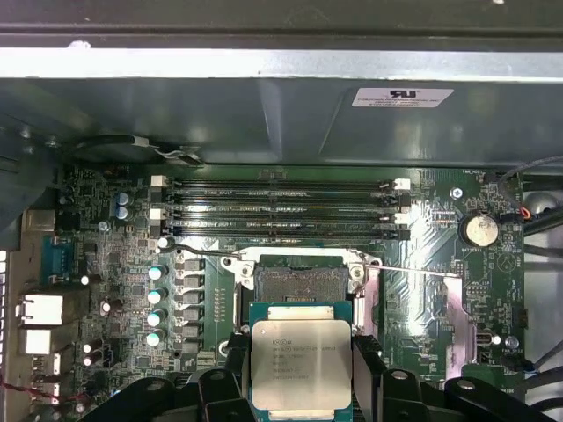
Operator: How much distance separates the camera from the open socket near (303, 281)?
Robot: 8.7 inches
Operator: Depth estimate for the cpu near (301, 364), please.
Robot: 5.7 inches
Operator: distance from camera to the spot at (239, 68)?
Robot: 3.1 inches
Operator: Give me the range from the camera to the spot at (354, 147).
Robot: 7.5 inches
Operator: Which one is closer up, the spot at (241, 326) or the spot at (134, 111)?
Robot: The spot at (134, 111)
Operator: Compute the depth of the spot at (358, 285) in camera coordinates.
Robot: 8.7 inches
